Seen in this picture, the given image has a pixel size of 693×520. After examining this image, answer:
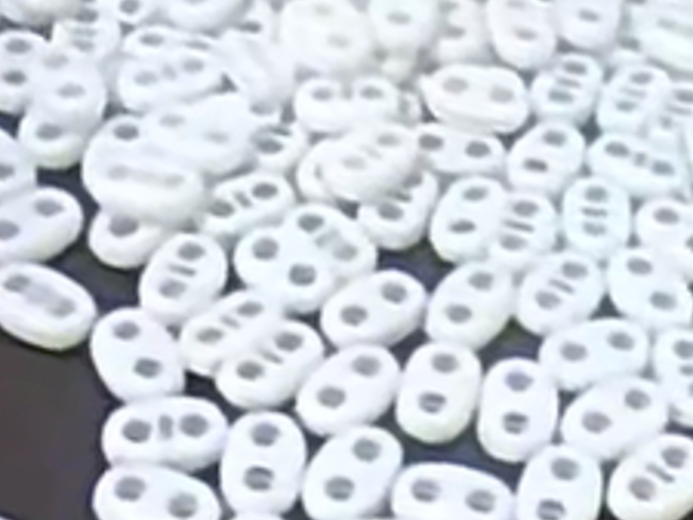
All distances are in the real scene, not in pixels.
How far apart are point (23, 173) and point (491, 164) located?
0.097 metres

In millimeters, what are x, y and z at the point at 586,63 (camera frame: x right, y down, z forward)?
(53, -44, 438)

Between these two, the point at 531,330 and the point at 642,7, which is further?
the point at 642,7

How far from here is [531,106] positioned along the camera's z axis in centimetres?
42.8

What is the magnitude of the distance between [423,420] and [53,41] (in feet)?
0.418

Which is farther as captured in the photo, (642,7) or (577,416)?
(642,7)

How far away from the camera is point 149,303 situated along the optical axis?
0.388 meters

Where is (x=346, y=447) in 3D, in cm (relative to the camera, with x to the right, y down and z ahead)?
(0.0, 3.5, 36.6)

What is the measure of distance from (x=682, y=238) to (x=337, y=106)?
0.078 m

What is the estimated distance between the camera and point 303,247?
39.7 centimetres

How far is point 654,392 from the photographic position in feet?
1.239

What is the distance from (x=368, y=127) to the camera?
0.417 meters

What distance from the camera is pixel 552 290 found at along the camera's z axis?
395 mm

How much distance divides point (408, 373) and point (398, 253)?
3.1 cm

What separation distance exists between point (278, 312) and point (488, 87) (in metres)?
0.075

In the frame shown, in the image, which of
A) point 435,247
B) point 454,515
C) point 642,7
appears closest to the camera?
point 454,515

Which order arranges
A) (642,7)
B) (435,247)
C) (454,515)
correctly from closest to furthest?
(454,515)
(435,247)
(642,7)

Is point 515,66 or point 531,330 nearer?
point 531,330

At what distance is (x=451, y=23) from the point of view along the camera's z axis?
0.434 m

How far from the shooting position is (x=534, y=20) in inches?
17.43

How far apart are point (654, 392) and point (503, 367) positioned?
0.029 metres

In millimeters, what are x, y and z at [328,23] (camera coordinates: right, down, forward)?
(-4, -52, 431)

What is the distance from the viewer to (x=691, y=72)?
1.433ft
